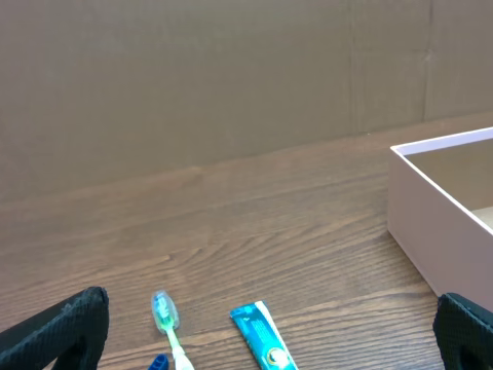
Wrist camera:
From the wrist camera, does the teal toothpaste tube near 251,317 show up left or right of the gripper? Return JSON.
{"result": "left"}
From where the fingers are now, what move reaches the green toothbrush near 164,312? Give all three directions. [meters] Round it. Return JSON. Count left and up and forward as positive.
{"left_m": 0.10, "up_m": -0.16, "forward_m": 0.15}
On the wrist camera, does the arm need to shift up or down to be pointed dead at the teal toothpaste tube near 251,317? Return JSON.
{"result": "down"}
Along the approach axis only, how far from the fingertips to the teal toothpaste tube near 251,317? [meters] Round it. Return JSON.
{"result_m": 0.14}
